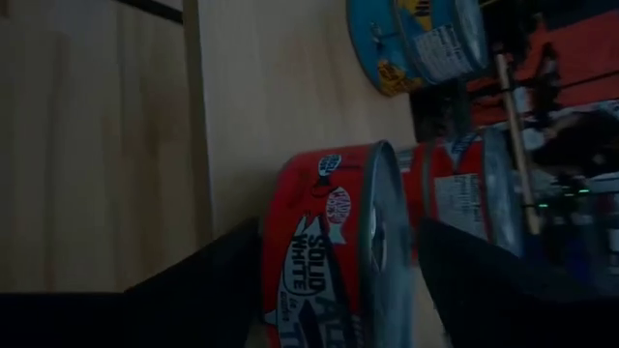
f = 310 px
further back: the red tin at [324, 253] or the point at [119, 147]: The point at [119, 147].
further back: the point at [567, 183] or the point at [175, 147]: The point at [567, 183].
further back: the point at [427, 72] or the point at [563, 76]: The point at [563, 76].
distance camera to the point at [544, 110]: 215.8cm.
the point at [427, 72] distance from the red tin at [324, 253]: 15.6cm.
